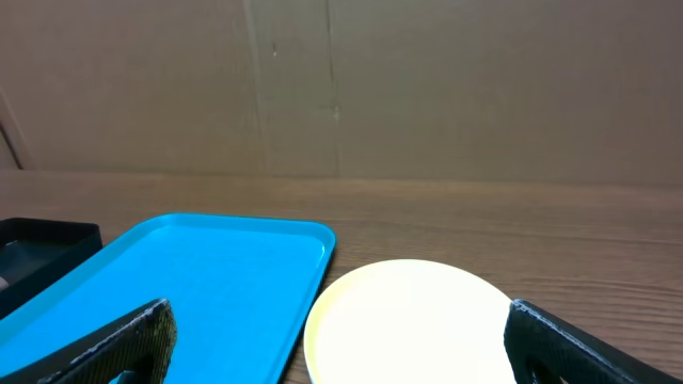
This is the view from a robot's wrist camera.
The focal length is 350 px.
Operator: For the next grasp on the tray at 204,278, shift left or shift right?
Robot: left
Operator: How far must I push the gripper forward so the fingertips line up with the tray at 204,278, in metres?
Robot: 0.251 metres
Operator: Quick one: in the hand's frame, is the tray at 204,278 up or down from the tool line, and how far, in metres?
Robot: down: 0.190 metres
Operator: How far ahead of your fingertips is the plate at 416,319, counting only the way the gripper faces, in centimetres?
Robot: 17.2 centimetres
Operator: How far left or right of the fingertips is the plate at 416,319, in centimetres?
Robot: right: 7.2 centimetres
